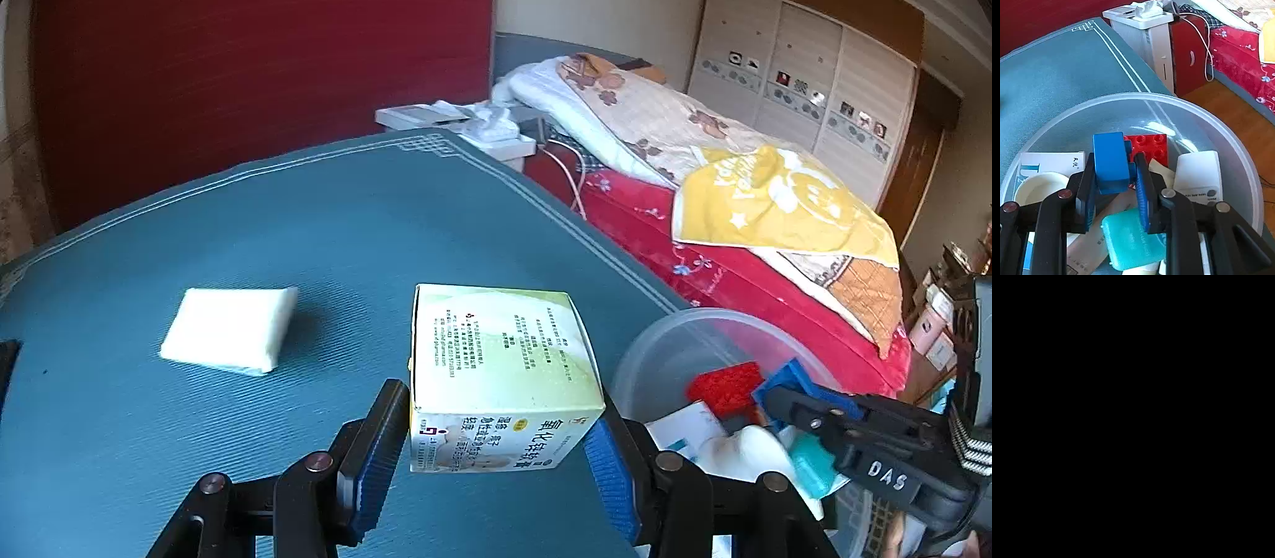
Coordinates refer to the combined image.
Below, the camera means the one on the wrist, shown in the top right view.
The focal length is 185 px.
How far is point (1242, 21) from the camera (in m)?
0.863
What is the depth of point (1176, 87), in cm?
112.8
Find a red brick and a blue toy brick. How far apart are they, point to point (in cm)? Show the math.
Red brick: pixel (1152, 145), depth: about 16.1 cm
Blue toy brick: pixel (1111, 161), depth: about 10.5 cm
Gap in the image plane: about 3.5 cm
Depth gap = 16.1 - 10.5 = 5.6 cm
Total distance = sqrt(gap in the image plane^2 + depth gap^2) = sqrt(3.5^2 + 5.6^2) = 6.6 cm
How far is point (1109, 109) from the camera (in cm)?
20.1
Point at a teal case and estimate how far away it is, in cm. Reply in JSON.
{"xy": [1132, 239], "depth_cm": 8.8}
